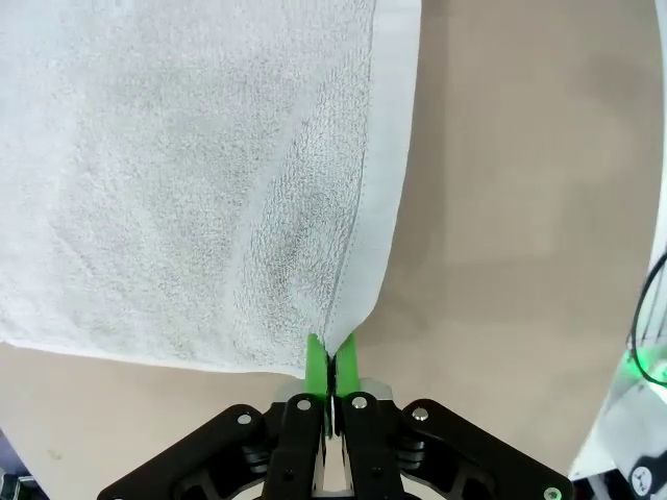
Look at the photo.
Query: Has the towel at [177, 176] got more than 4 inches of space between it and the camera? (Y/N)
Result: Y
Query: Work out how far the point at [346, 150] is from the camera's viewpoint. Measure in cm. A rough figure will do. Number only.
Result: 16
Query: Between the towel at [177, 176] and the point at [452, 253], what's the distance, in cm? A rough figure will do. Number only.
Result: 14
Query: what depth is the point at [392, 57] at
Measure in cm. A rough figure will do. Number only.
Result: 15
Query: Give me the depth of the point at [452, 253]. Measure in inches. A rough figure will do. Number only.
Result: 7
